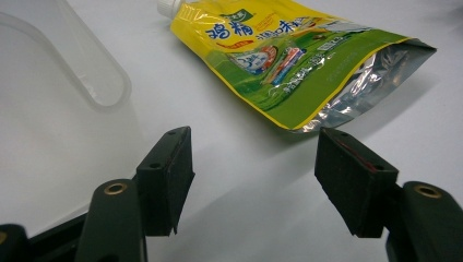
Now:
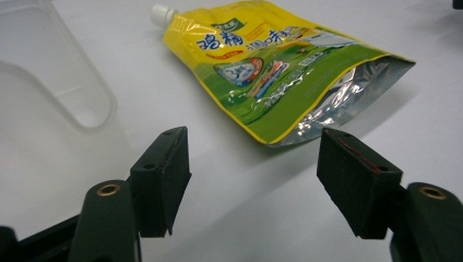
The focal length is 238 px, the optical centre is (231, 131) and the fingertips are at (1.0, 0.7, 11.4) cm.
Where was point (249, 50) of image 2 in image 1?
[260, 40]
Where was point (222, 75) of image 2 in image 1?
[234, 63]
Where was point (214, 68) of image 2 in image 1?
[226, 55]
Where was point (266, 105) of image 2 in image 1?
[286, 91]
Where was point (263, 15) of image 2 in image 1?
[272, 6]
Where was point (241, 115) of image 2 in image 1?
[259, 101]
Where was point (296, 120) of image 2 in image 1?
[320, 105]
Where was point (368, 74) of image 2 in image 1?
[387, 62]
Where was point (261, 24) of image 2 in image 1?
[271, 15]
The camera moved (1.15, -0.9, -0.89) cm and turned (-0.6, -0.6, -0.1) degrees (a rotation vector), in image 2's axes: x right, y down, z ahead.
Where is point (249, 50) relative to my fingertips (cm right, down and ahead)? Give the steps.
Same point in image 1: (260, 40)
Lens distortion: small
Without the rotation = (260, 40) rotated by (0.6, 0.6, 0.1) degrees = (263, 37)
Shift in x = 263 - 249 = 14 px
Pixels from centre = 263 - 231 = 32 px
Depth = (focal length × move right - pixels from centre × move ahead) / shift = (238 × 1.15 - 32 × (-0.89)) / 14 = (273.7 - (-28.48)) / 14 = 302.18 / 14 = 21.6 cm
Right of the camera = (x - centre x) × depth / focal length = (249 - 231) × 21.6 / 238 = 1.6 cm
Down from the camera = (y - centre y) × depth / focal length = (50 - 131) × 21.6 / 238 = -7.4 cm
From the fingertips = (right, down, depth) - fingertips = (1.6, -7.4, 21.6) - (1.0, 0.7, 11.4) = (0.6, -8.1, 10.2) cm
Is that point where the fingertips would close? no
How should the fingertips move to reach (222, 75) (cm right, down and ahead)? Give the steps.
Same point in image 1: (234, 63)
Lens distortion: small
Without the rotation = (234, 63) rotated by (0.6, 0.6, 0.1) degrees = (237, 60)
Shift in x = 237 - 222 = 15 px
Pixels from centre = 237 - 231 = 6 px
Depth = (focal length × move right - pixels from centre × move ahead) / shift = (238 × 1.15 - 6 × (-0.89)) / 15 = (273.7 - (-5.34)) / 15 = 279.04 / 15 = 18.6 cm
Right of the camera = (x - centre x) × depth / focal length = (222 - 231) × 18.6 / 238 = -0.7 cm
Down from the camera = (y - centre y) × depth / focal length = (75 - 131) × 18.6 / 238 = -4.4 cm
From the fingertips = (right, down, depth) - fingertips = (-0.7, -4.4, 18.6) - (1.0, 0.7, 11.4) = (-1.7, -5.1, 7.2) cm
Is that point where the fingertips would close? no
